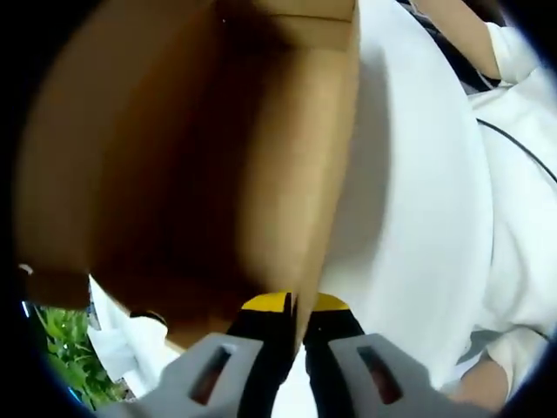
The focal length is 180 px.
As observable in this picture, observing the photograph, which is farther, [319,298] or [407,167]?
[407,167]

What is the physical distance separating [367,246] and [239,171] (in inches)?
4.94

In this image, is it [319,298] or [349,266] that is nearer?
[319,298]

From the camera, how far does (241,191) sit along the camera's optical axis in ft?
0.510

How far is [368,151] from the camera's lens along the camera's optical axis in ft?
0.465

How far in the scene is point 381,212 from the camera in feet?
0.437

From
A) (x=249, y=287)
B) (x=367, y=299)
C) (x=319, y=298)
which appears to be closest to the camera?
(x=319, y=298)

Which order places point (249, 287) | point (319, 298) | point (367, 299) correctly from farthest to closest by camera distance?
1. point (249, 287)
2. point (367, 299)
3. point (319, 298)

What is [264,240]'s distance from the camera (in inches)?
5.93

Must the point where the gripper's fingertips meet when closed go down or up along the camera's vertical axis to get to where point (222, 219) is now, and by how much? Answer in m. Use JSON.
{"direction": "up", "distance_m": 0.044}

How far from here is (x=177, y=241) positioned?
15.9cm

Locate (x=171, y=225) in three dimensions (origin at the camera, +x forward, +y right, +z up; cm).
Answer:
(16.0, -12.4, -1.5)

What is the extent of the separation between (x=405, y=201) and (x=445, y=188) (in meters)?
0.045

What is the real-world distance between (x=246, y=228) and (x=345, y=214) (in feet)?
0.270

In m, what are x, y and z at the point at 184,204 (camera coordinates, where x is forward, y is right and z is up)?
(0.159, -0.106, 0.007)

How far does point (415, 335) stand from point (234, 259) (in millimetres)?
180

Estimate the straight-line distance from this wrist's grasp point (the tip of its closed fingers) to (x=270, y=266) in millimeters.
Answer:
29

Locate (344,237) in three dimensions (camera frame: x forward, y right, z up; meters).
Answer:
(0.139, 0.041, -0.020)

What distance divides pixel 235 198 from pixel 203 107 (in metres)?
0.114

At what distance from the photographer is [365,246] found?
5.26 inches

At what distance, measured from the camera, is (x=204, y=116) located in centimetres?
16.2

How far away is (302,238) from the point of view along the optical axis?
146 millimetres

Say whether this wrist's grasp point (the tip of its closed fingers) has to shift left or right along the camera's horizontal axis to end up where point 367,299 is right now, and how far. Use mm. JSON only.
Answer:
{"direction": "right", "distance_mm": 64}

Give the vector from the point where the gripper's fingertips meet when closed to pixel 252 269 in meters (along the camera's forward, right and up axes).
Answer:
(0.026, -0.031, 0.001)

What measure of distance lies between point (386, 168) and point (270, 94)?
0.443ft

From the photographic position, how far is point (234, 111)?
6.40 inches

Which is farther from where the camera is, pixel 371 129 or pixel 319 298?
pixel 371 129
